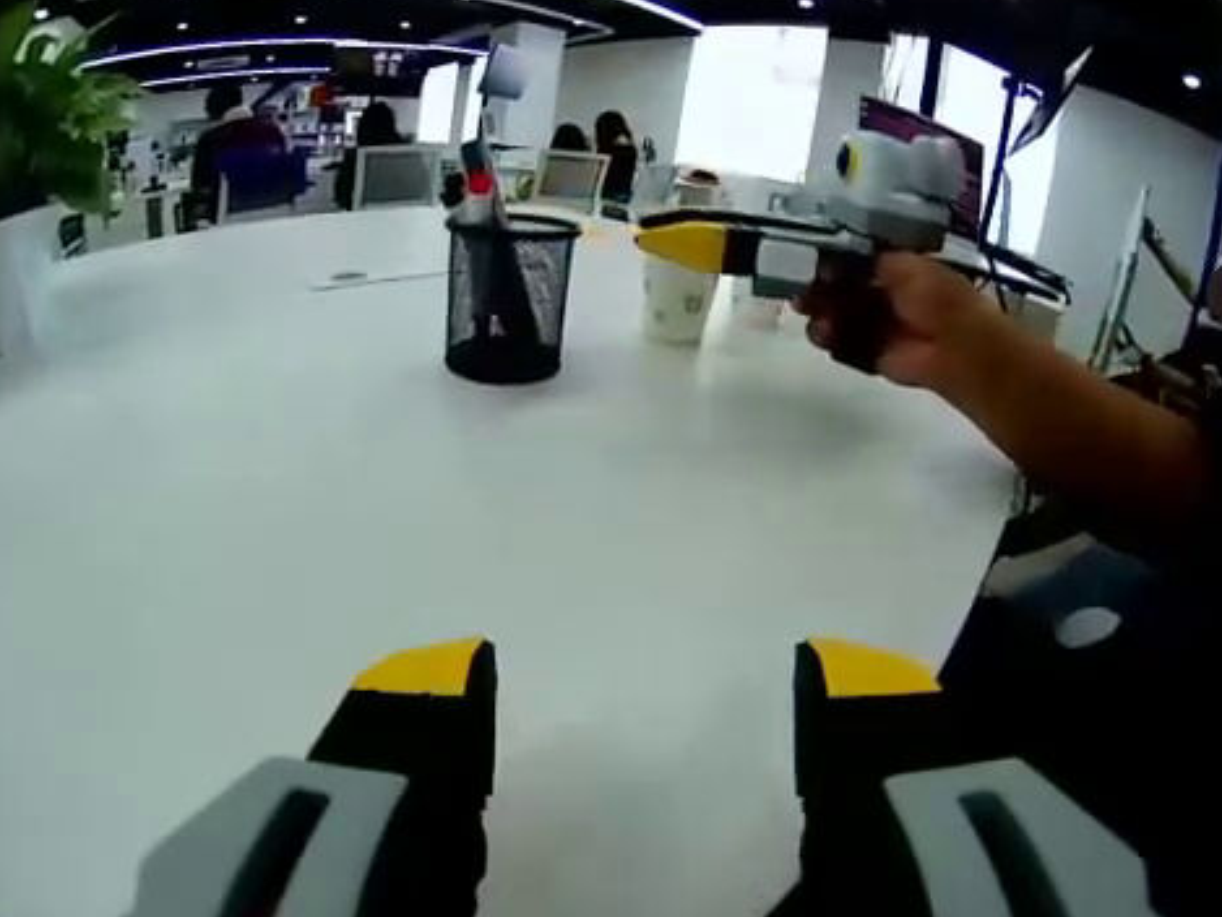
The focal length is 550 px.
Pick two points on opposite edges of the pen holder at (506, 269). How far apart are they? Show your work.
True span ≈ 7.4 cm
Edge pixels: (450, 297), (564, 301)
Span in the image = √((564 − 450)² + (301 − 297)²) = 114 px
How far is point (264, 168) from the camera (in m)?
1.888
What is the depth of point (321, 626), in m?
0.156
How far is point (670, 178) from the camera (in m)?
4.118
